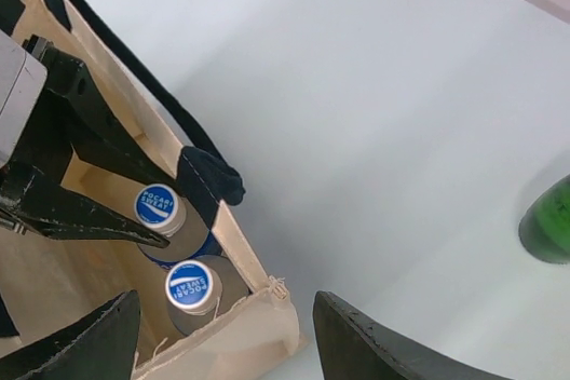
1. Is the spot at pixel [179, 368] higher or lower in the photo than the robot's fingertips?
Lower
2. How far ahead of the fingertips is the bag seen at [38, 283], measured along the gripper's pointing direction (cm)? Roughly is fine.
8 cm
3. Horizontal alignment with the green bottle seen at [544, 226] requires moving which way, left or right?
Right
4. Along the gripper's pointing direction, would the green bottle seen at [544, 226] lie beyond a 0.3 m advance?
No
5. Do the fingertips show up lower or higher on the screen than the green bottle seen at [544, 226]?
Lower
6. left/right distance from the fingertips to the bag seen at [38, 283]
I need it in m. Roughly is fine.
Left 0.13 m
